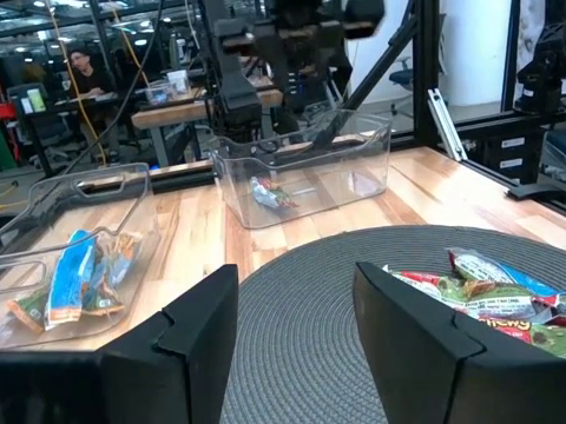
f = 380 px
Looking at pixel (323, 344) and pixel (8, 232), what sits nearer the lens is pixel (323, 344).
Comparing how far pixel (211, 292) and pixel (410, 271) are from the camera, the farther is pixel (410, 271).
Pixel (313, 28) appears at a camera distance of 42.3 cm.
